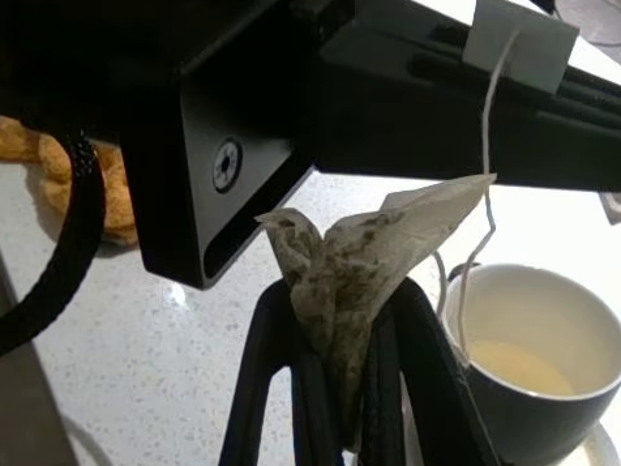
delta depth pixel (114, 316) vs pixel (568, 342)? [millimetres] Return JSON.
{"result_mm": 99}
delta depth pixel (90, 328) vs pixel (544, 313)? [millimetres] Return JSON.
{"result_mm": 79}
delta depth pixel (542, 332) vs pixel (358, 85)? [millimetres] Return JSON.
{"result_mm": 231}
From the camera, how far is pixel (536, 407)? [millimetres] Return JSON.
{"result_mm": 366}
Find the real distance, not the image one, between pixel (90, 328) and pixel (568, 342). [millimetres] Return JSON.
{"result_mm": 272}
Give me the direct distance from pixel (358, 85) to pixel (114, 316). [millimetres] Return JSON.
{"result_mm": 359}
